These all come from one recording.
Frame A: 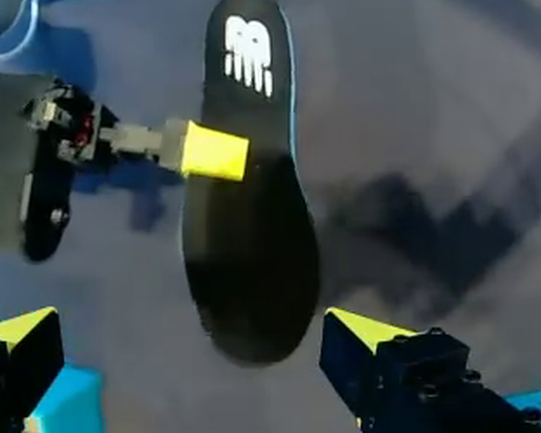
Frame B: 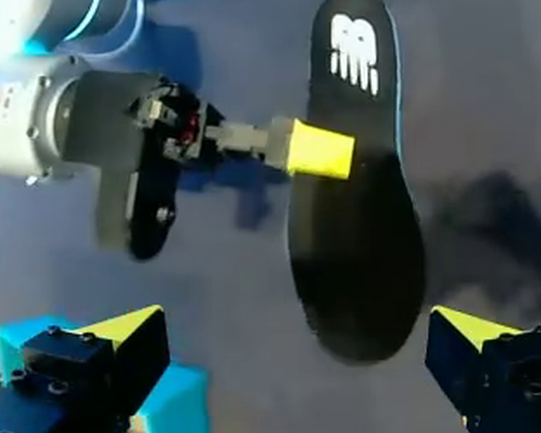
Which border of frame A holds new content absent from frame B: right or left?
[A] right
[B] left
A

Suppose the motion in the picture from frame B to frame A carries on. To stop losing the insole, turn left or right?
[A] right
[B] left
B

